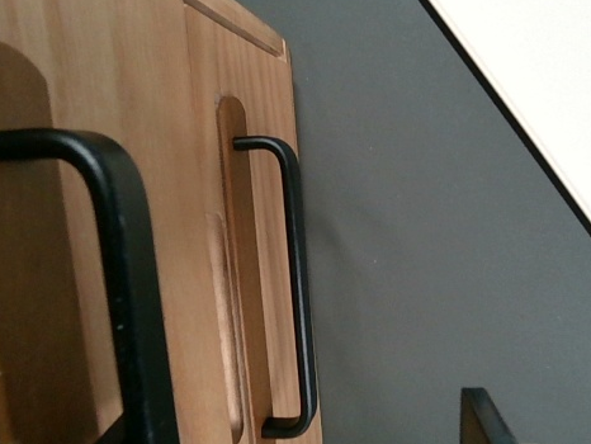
(1) Depth reading at point (74, 108)?
a) 15.3 centimeters
b) 26.6 centimeters
Solution: a)
(2) Would you say point (316, 132) sits under 90 centimeters away from the camera?
a) No
b) Yes
Solution: b)
(3) How far is point (360, 412) beyond point (586, 123) as seen from the camera?
a) 8.3 centimeters
b) 3.8 centimeters
Solution: a)
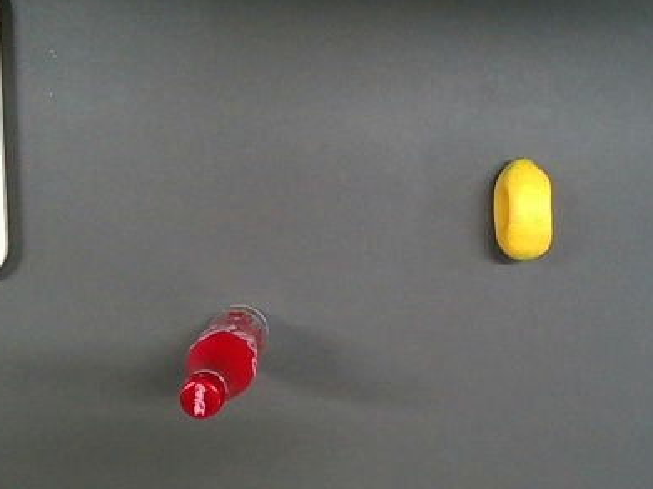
(4) Depth reading at point (111, 464)?
a) 60.4 centimeters
b) 28.6 centimeters
Solution: a)
(5) Would you say point (456, 69) sits under 82 centimeters away from the camera?
a) Yes
b) No
Solution: a)
